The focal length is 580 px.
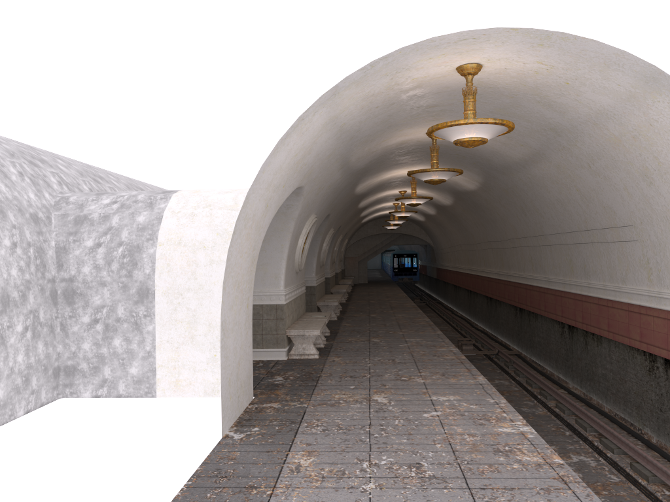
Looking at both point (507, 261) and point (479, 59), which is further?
point (507, 261)

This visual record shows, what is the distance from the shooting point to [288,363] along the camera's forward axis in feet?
32.0

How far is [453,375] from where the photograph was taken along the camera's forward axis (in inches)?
338

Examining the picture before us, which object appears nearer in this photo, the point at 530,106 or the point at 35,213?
the point at 35,213

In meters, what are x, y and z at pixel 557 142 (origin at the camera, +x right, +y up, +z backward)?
(3.41, 1.67, -8.89)

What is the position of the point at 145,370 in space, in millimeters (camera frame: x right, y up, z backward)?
(-2463, -1552, -7544)

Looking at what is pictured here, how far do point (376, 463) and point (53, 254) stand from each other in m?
5.18

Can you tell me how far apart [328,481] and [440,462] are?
1.04 metres

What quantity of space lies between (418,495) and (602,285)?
7205 millimetres

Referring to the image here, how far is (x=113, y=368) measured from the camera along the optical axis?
757 centimetres

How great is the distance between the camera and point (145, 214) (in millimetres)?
7939

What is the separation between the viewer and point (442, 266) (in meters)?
32.2

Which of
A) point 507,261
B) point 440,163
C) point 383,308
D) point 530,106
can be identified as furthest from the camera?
point 383,308

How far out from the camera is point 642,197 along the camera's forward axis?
26.1 ft

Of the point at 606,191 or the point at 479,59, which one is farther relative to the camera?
the point at 606,191

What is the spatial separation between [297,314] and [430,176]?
13.0 ft

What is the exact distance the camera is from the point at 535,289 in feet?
47.0

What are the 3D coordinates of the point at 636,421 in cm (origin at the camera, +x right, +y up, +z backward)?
(479, -271, -921)

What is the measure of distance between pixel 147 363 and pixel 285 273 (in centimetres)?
328

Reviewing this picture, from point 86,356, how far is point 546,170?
26.5 feet

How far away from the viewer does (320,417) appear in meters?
6.49

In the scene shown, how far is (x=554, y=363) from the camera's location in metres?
13.3

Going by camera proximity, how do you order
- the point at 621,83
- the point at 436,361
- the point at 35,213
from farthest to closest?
the point at 436,361 > the point at 35,213 > the point at 621,83
